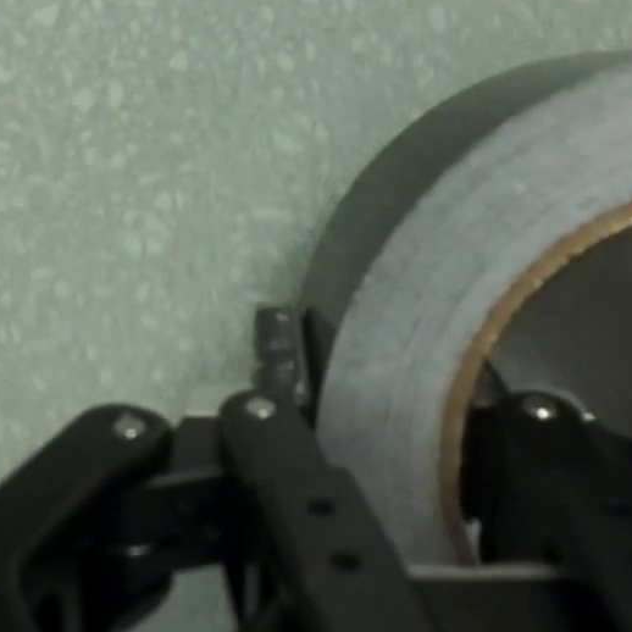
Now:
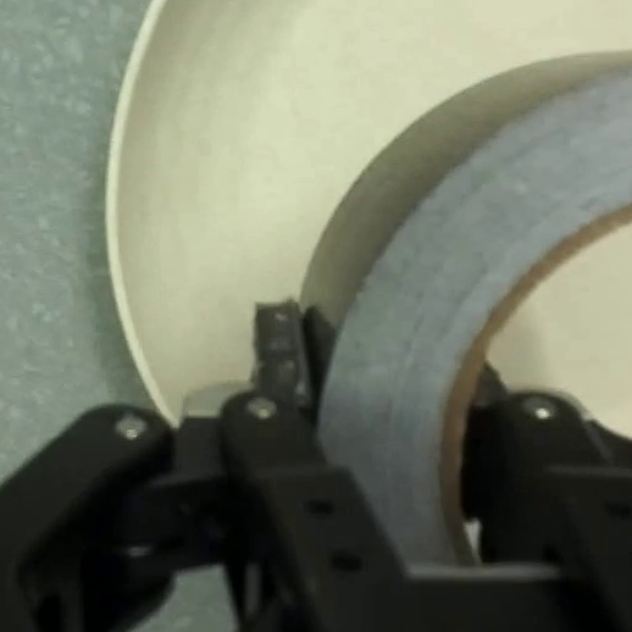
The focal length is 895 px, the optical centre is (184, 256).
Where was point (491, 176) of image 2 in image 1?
moved
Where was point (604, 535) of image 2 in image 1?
on the gripper
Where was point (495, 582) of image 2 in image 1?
on the gripper
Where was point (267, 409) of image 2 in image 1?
on the gripper
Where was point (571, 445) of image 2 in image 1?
on the gripper
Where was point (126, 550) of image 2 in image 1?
on the gripper
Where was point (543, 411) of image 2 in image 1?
on the gripper
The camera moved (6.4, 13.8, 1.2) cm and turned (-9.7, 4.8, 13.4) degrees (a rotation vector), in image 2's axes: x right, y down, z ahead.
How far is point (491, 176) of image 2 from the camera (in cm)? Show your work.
In image 1: it moved, so can't triangulate
Depth ~ 12.4 cm
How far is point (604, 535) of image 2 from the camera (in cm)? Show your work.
In image 1: it moves with the camera, so can't triangulate
Depth ~ 9.3 cm
